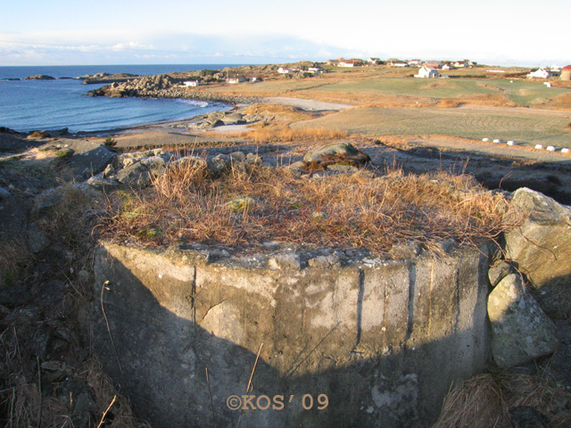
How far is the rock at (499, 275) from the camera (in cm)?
405.5
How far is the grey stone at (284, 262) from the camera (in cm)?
339.1
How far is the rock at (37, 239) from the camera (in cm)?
465.2
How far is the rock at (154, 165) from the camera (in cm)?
593.0
